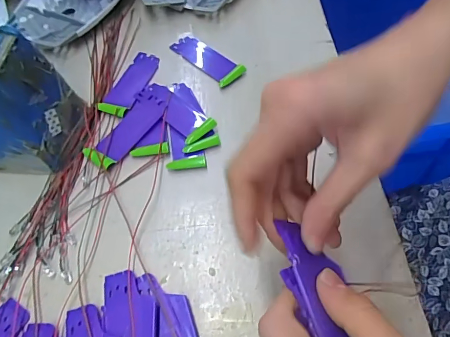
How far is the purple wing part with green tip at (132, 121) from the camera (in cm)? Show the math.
Endpoints: (166, 89), (94, 163)
Real size ≈ 9.0 cm
Size in pixels = √((166 − 94)² + (163 − 89)²) = 103 px
Focal length ≈ 370 px
Depth = focal length × real size ÷ size in pixels = 370 × 9.0 ÷ 103 = 32.3 cm
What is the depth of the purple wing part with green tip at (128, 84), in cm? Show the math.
Endpoints: (154, 55), (108, 113)
Real size ≈ 6.9 cm
Size in pixels = √((154 − 108)² + (113 − 55)²) = 74 px
Depth = focal length × real size ÷ size in pixels = 370 × 6.9 ÷ 74 = 34.5 cm
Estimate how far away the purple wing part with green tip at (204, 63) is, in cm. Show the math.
Endpoints: (180, 38), (236, 80)
Real size ≈ 6.8 cm
Size in pixels = √((236 − 180)² + (80 − 38)²) = 70 px
Depth = focal length × real size ÷ size in pixels = 370 × 6.8 ÷ 70 = 35.9 cm
